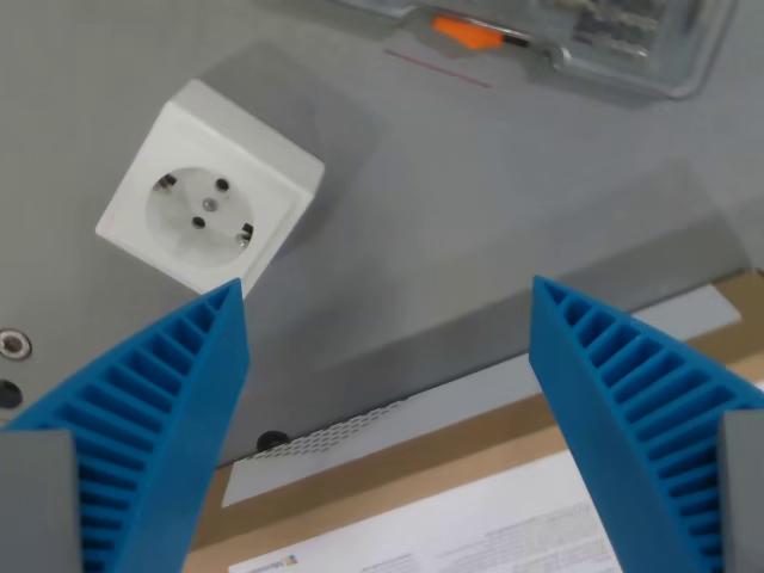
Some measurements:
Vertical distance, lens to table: 306 mm
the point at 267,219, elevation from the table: 50 mm
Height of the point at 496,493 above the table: 62 mm
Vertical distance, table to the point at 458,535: 62 mm
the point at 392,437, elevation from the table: 30 mm
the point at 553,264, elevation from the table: 0 mm
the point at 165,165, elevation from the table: 49 mm
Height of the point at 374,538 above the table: 62 mm
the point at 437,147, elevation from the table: 0 mm
